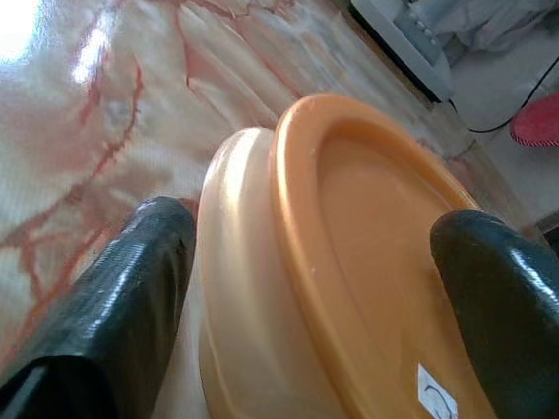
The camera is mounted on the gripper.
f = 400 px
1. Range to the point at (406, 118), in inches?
About 18.1 in.
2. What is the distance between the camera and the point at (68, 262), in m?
About 0.102 m.
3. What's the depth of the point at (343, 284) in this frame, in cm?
About 7.2 cm.
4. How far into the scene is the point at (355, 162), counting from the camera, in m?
About 0.132 m.
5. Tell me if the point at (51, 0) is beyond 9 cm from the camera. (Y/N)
Y.
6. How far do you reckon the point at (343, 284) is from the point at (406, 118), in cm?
About 43.0 cm.
